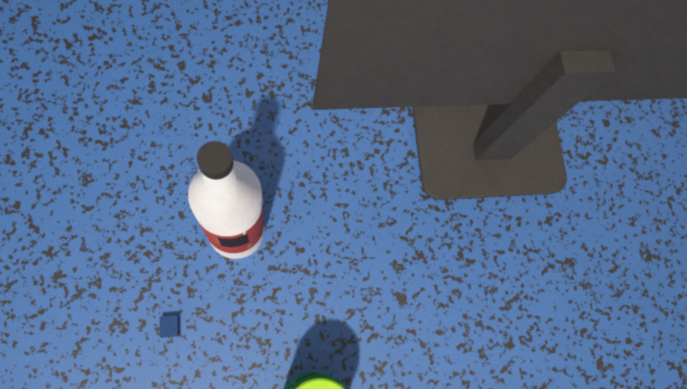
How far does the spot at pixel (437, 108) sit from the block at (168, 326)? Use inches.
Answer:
19.0
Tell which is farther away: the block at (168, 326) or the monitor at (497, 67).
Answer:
block
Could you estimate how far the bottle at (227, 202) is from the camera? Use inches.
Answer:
22.0
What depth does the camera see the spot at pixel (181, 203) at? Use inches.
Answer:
30.8
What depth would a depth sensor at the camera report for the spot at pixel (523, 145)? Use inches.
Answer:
31.1
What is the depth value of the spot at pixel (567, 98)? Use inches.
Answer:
25.3
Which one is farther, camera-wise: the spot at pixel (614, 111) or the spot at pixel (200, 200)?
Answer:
spot at pixel (614, 111)
